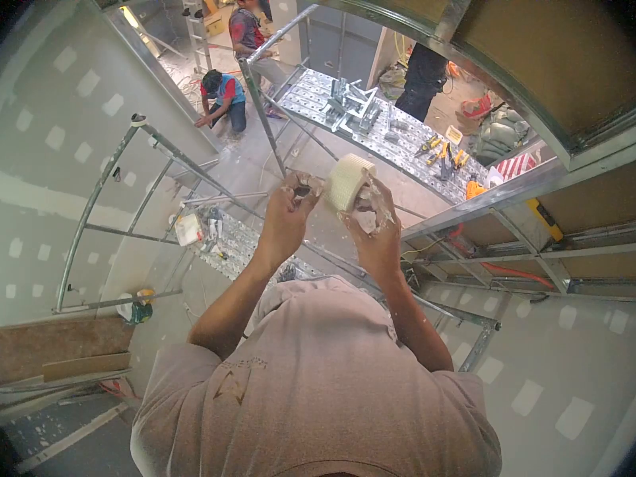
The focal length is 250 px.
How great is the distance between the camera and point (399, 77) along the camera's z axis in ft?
7.04

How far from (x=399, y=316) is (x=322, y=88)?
4.498ft

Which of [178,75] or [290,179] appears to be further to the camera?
[178,75]

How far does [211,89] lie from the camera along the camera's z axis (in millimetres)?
1757

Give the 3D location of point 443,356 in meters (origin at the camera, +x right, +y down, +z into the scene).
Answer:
(0.247, 0.230, 0.393)

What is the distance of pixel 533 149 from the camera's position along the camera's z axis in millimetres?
1396

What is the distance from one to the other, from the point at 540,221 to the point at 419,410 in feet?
2.41

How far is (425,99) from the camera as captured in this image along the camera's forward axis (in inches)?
67.68

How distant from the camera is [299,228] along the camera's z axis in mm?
351

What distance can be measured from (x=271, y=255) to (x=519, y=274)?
4.117 ft

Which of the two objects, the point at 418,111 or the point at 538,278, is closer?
the point at 538,278

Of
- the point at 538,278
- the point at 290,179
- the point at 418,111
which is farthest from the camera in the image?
the point at 418,111

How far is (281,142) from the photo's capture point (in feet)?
7.52

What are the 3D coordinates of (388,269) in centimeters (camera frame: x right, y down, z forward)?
(11.0, 4.8, 37.0)

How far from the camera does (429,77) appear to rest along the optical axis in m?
1.45

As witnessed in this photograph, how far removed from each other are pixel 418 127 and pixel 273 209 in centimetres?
128.6

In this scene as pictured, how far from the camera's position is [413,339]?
39.6cm

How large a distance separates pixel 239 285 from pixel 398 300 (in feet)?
0.84

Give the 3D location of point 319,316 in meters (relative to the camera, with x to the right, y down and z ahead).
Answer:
(0.003, 0.128, 0.389)

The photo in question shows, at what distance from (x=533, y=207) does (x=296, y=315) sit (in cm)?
73.9

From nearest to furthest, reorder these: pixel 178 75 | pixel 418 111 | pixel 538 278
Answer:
pixel 538 278 < pixel 418 111 < pixel 178 75

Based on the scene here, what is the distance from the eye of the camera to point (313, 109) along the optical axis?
1.27m
